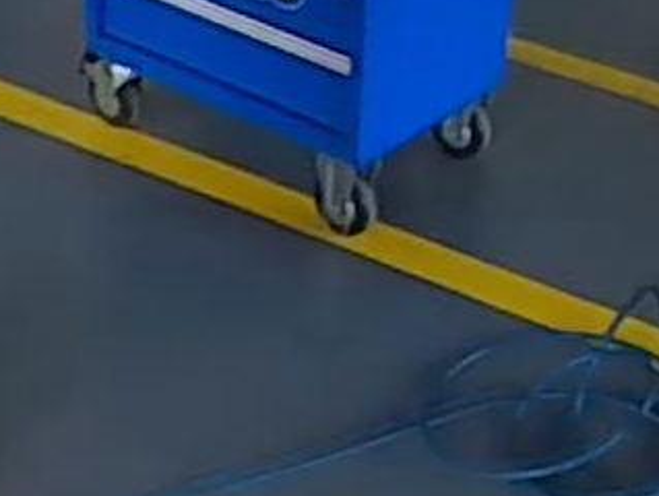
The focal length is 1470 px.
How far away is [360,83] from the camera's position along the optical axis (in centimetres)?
253.3

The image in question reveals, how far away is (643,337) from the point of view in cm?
219.9

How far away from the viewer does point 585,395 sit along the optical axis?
223.1cm

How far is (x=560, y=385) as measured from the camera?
2.28m

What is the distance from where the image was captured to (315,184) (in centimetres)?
274.4

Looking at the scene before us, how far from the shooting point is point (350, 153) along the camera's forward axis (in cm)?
261.3
